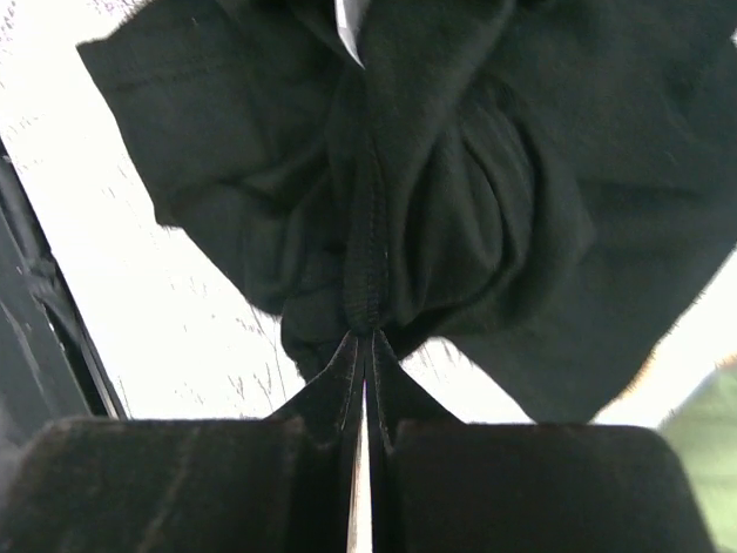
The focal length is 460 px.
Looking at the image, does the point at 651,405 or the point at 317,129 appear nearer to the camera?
the point at 317,129

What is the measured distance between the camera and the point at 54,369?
22.0 cm

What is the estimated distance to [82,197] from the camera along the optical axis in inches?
7.90

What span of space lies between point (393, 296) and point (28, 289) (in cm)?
18.5

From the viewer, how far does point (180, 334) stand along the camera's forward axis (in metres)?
0.212

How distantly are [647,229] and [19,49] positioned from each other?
0.256 m

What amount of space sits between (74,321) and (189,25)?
14.2 centimetres

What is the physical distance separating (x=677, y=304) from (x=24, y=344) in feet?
0.948

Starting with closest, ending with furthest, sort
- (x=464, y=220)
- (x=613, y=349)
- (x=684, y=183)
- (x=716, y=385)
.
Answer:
(x=464, y=220), (x=684, y=183), (x=613, y=349), (x=716, y=385)

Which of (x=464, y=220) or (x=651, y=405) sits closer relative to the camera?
(x=464, y=220)

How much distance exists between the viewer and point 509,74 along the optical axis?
12.7cm

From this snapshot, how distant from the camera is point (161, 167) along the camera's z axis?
19.3 centimetres

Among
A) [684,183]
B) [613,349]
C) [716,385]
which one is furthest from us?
[716,385]

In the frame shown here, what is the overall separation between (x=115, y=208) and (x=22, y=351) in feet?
0.286

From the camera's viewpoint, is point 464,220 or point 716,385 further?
point 716,385

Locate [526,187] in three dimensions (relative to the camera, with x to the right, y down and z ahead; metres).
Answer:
(0.044, -0.025, 0.129)

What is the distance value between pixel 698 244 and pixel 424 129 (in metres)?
0.125

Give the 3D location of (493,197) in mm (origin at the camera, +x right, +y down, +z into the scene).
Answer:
(33, -21, 123)

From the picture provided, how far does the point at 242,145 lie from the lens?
0.618ft

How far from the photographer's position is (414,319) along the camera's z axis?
14.6cm

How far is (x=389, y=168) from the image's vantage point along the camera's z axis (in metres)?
0.115

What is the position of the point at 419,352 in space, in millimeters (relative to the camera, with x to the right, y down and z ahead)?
(23, 35, 211)

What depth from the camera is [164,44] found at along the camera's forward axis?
0.605 feet
